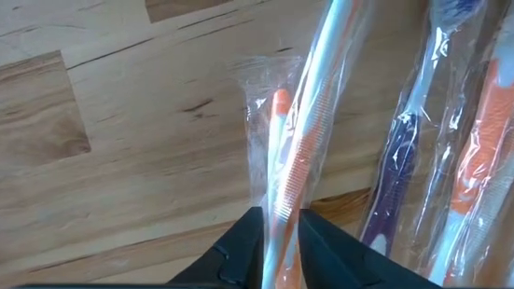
Operator check: the toothbrush at x=494, y=147 left or right of TCP?
=> Right.
Tell me the along-axis distance from the gripper's tips to the toothbrush at x=494, y=147.
=> 0.5 inches.
In the gripper frame, how far must I translate up or down so I'm aligned with the toothbrush at x=494, y=147?
=> 1.0 inches up.
